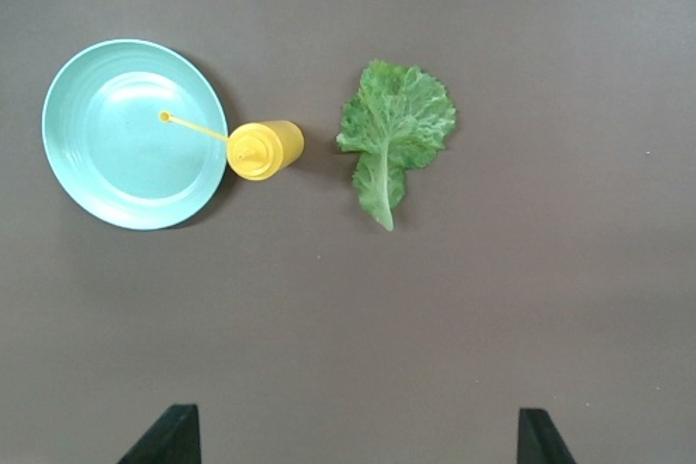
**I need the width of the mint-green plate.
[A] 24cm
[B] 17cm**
[B]

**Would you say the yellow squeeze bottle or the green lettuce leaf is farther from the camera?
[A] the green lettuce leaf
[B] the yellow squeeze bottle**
[A]

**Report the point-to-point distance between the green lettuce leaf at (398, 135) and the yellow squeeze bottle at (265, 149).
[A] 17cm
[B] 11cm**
[A]

